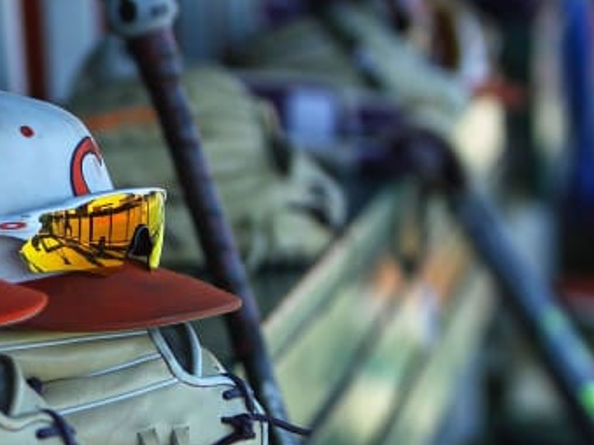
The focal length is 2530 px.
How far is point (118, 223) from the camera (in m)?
1.50
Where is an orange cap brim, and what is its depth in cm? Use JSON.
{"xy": [127, 300], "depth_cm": 149.3}
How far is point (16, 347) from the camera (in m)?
1.47
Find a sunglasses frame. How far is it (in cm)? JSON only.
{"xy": [35, 216], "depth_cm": 147.1}
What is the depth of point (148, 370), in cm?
149.5
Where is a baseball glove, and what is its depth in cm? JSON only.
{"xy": [146, 412], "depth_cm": 147.7}
